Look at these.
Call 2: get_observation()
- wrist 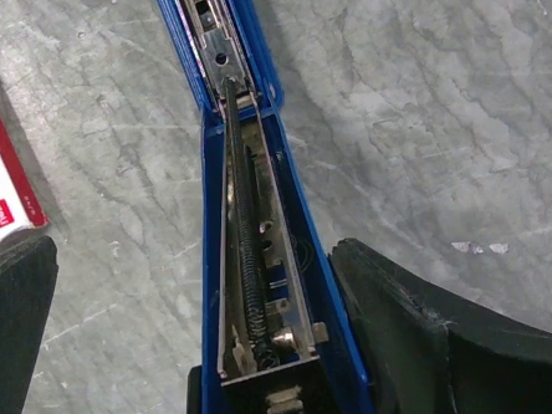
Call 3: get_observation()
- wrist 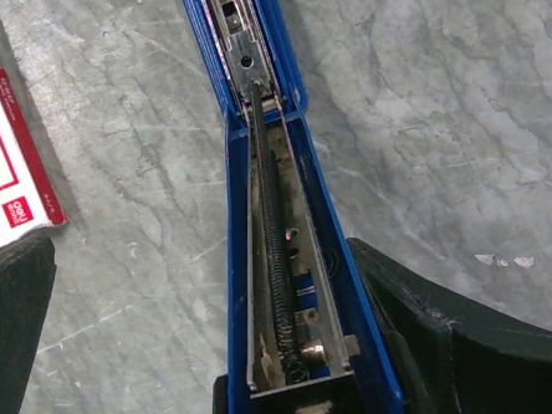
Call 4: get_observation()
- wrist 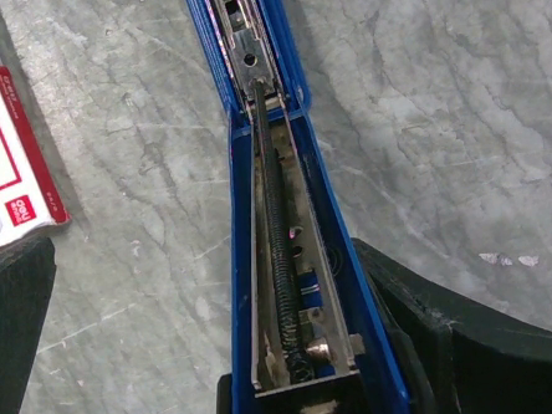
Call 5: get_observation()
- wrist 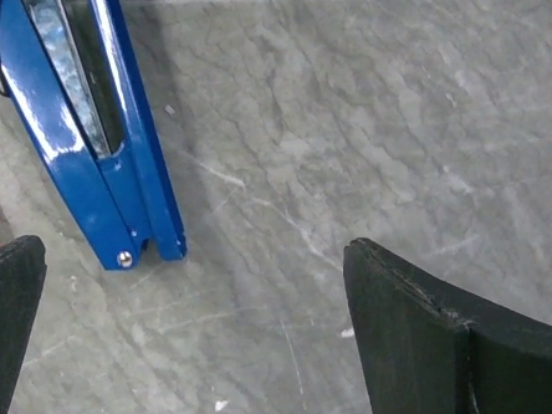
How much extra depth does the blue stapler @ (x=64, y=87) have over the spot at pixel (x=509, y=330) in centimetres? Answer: 11.8 cm
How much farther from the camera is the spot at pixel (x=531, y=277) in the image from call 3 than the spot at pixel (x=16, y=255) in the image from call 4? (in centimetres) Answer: 9.6 cm
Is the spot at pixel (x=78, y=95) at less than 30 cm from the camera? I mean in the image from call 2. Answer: yes
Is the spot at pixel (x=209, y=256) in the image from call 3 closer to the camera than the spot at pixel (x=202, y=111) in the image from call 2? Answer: no
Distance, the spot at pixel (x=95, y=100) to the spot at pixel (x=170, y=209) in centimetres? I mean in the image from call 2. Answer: 5.4 cm
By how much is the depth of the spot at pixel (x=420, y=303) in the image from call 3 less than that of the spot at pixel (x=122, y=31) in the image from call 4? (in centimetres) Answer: 10.7 cm
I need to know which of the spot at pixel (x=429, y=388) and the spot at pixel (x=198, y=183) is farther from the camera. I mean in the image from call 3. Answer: the spot at pixel (x=198, y=183)
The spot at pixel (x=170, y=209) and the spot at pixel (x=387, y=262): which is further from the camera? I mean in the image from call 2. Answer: the spot at pixel (x=170, y=209)
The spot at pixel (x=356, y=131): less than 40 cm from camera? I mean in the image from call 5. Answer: yes
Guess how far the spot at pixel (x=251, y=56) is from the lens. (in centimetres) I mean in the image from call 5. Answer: 24.1 cm
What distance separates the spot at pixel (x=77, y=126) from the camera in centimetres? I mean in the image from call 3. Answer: 21.1 cm
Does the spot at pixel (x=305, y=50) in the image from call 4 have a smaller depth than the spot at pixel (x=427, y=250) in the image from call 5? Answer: yes
